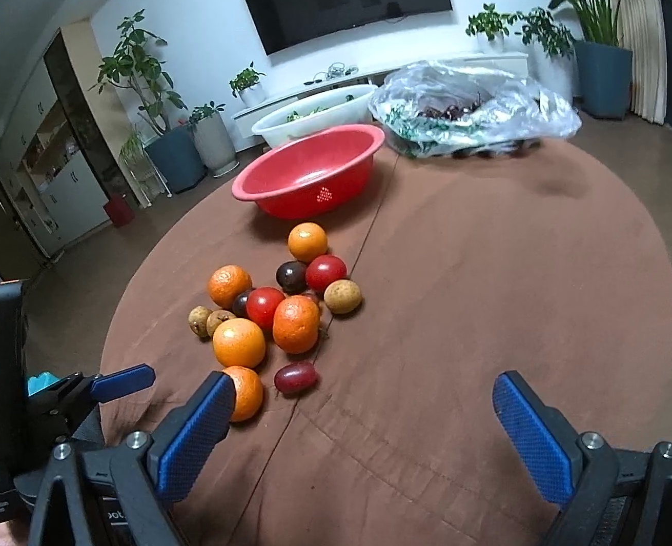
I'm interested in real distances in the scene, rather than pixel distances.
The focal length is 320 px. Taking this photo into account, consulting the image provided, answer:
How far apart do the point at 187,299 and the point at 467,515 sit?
1.064ft

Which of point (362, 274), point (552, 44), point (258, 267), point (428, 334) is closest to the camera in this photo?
point (428, 334)

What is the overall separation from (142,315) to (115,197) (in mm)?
3098

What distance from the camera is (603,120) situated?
133.2cm

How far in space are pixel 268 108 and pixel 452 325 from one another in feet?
7.22

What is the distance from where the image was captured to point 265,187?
0.41m

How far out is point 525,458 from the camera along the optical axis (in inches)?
2.78

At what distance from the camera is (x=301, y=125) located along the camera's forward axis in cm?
42.9

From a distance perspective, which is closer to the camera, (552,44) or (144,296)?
(144,296)

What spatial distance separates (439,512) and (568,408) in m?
0.09

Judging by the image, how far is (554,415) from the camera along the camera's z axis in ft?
0.22

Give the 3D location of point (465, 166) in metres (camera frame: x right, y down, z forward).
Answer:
(0.156, -0.133, 0.346)

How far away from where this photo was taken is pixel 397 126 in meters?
0.37

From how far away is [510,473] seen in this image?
0.11m

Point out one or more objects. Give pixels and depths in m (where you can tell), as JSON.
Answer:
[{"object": "red colander bowl", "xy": [311, 169], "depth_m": 0.445}, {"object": "white tub", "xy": [311, 116]}, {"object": "clear plastic bag", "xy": [470, 105]}, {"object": "red grape", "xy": [296, 377], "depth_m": 0.185}]

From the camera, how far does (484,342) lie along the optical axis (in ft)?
0.58

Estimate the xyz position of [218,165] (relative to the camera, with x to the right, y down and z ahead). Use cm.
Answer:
(-95.7, -86.2, 229.7)

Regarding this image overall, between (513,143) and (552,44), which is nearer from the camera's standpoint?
(513,143)
